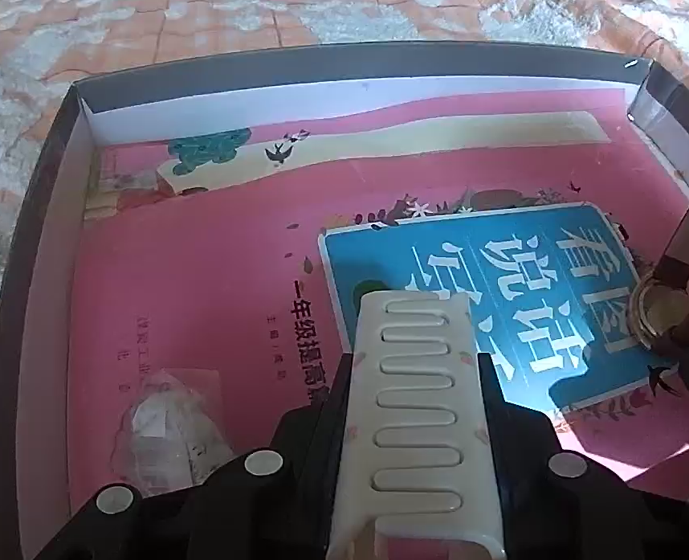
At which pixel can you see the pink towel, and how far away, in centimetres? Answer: Pink towel not visible.
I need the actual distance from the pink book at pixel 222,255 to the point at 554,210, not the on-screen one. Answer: 13.2cm.
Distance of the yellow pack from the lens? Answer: Can't see any yellow pack.
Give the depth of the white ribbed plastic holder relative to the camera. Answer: 8.5cm.
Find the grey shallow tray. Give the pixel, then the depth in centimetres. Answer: 37,191, 14.4cm
